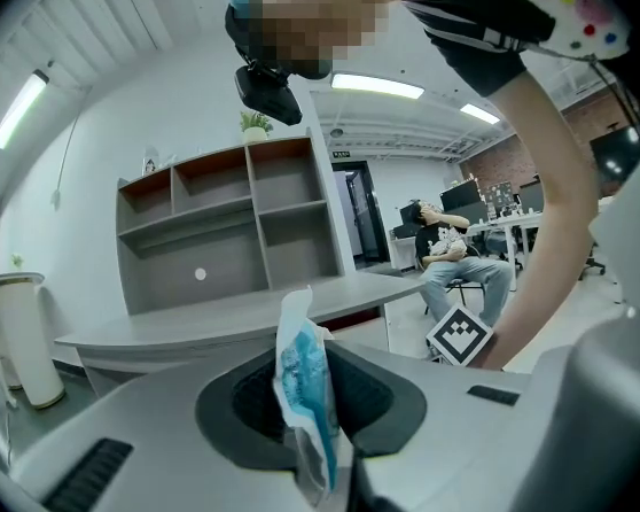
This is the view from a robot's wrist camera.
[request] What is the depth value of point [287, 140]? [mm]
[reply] About 591 mm
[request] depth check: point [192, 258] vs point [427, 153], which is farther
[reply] Point [427, 153]
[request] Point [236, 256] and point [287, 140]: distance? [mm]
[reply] About 502 mm
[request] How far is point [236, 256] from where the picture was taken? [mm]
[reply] About 659 mm
